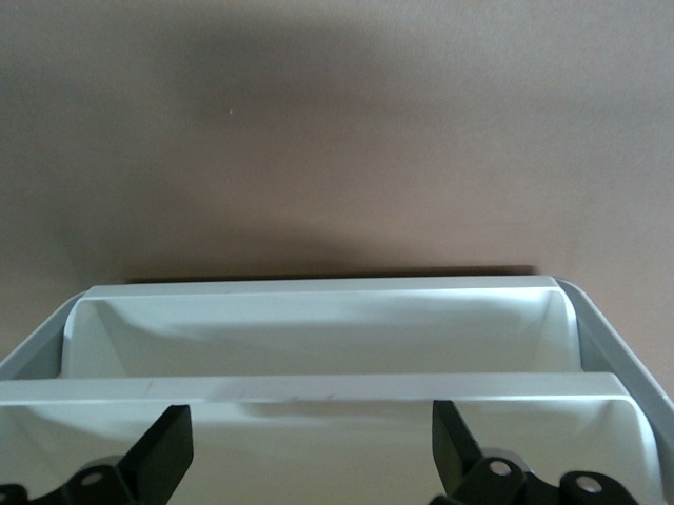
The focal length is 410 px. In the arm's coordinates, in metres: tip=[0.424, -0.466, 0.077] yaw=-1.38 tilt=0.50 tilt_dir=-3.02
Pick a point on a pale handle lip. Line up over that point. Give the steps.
Pale handle lip: pixel (316, 387)
Where the gripper would land: (314, 411)
Gap right in the picture ≈ 0.000 m
Gap up in the picture ≈ 0.012 m
Picture right, in the arm's axes = (cos(yaw), sin(yaw)) = (cos(-1.38), sin(-1.38)) = (0.190, -0.982)
Picture up, in the arm's axes = (-sin(yaw), cos(yaw)) = (0.982, 0.190)
Move = gap right × picture right + gap up × picture up = 0.000 × (0.190, -0.982) + 0.012 × (0.982, 0.190) = (0.012, 0.002) m
Goal = tip + move = (0.424, -0.466) + (0.012, 0.002) = (0.436, -0.464) m
Length of the move = √(0.012² + 0.002²) = 0.012 m
Already lined up (within 0.02 m)? 0.012 < 0.02, so yes
